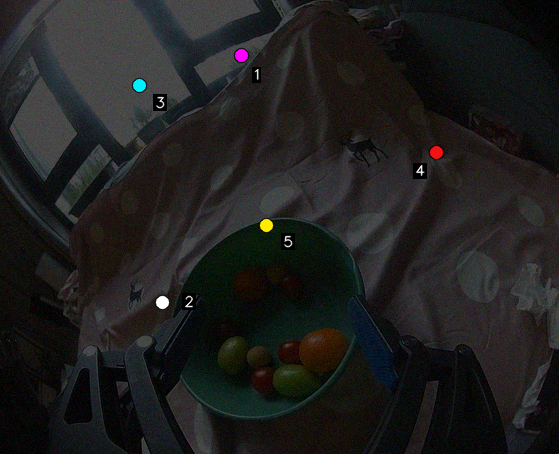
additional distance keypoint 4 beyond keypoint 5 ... 2.5 inches
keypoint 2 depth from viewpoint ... 12.7 inches
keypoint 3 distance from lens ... 31.4 inches
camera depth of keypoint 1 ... 36.0 inches
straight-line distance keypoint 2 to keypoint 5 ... 9.4 inches
